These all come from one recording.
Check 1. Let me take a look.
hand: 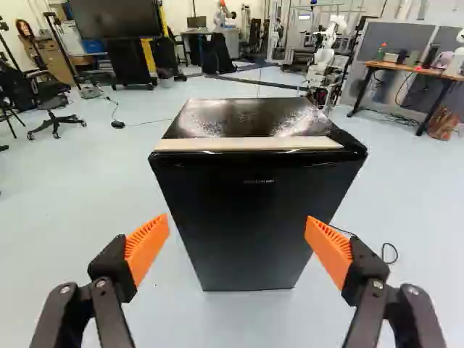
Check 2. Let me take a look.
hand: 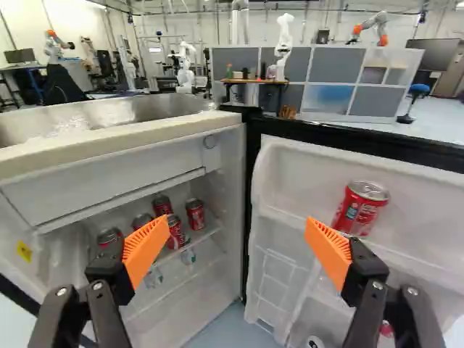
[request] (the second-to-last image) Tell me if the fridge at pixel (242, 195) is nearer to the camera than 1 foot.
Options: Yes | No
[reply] No
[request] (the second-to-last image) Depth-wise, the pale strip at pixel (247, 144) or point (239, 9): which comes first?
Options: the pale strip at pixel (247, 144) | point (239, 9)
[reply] the pale strip at pixel (247, 144)
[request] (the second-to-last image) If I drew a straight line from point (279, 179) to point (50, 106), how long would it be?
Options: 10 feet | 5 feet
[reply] 10 feet
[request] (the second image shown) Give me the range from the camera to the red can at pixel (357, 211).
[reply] 1 foot.
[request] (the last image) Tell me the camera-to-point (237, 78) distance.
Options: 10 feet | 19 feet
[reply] 10 feet
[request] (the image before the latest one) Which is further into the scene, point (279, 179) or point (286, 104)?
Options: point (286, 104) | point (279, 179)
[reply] point (286, 104)
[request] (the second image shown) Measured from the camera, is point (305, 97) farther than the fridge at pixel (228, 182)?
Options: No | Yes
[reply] Yes
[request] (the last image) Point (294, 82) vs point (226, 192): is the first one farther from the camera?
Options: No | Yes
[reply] Yes
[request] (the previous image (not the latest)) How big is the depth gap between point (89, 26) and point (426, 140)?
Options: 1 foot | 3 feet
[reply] 3 feet
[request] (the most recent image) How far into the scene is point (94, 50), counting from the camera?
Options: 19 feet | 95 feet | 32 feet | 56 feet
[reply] 19 feet
